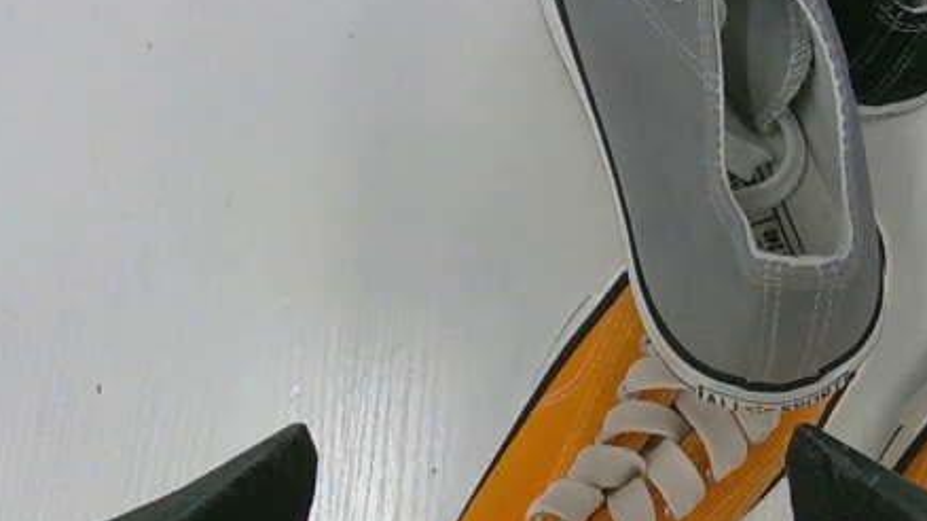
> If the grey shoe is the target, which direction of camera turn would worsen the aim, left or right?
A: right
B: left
B
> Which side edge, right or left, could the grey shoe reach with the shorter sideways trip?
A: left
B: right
B
